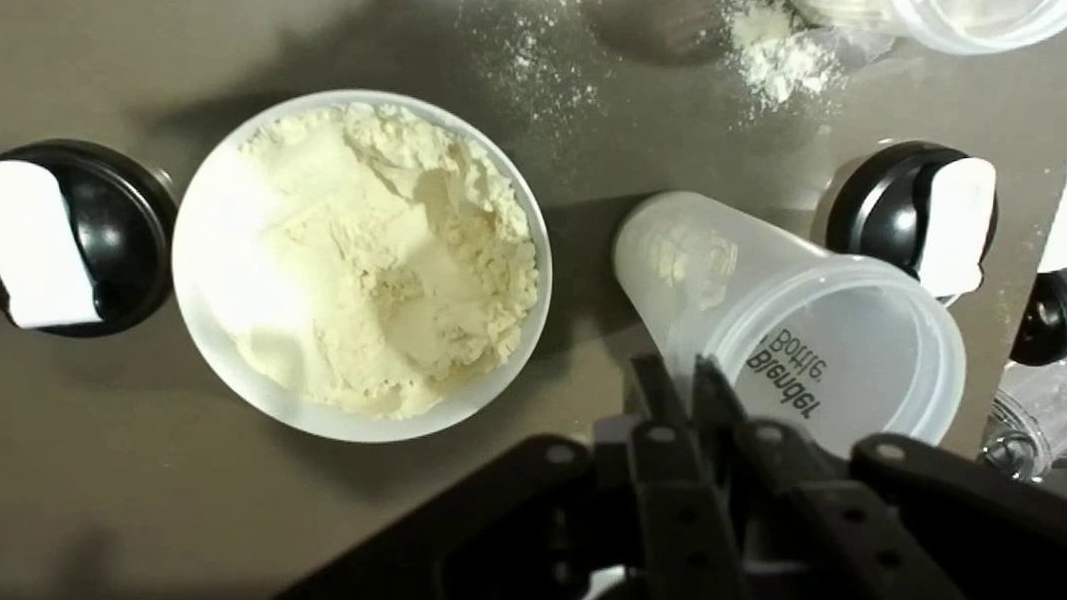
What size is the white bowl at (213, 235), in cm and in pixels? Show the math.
Physical span ≈ 16.3 cm
Edges: (172, 265), (551, 265)
Span in the image = 551 - 172 = 379 px
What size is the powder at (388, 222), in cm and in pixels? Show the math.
Physical span ≈ 14.6 cm
Edges: (378, 416), (395, 107)
Span in the image = √((395 - 378)² + (416 - 107)²) = 309 px
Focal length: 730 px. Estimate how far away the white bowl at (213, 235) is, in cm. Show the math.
Distance = focal length · physical span / span in the image = 730 · 16.3 / 379 = 31.4 cm
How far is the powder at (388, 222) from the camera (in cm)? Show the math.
Distance = focal length · physical span / span in the image = 730 · 14.6 / 309 = 34.5 cm
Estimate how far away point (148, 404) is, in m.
0.404
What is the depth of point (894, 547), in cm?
9.1
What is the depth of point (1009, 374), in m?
0.666
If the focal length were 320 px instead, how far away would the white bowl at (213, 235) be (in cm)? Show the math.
Distance = focal length · physical span / span in the image = 320 · 16.3 / 379 = 13.8 cm
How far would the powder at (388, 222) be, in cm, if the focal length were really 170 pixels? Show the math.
Distance = focal length · physical span / span in the image = 170 · 14.6 / 309 = 8.0 cm
